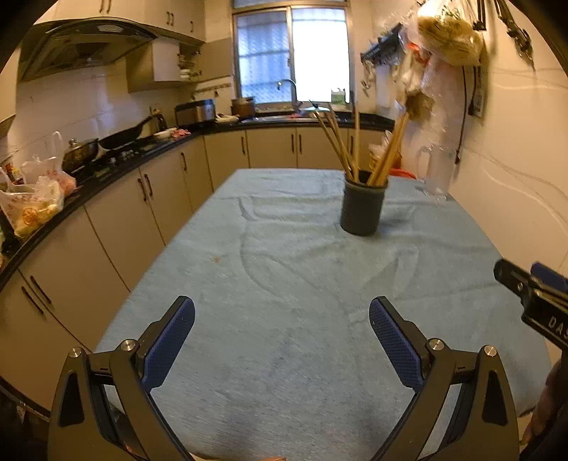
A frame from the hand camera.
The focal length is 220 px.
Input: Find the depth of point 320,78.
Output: 1652 millimeters
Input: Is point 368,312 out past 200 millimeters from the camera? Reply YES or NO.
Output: YES
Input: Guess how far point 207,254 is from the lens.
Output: 351 millimeters
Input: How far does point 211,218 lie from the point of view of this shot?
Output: 449 millimeters
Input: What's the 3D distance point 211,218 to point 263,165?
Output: 1260 millimeters
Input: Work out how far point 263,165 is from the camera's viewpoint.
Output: 1602 millimeters
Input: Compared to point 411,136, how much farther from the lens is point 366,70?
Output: 362 millimeters
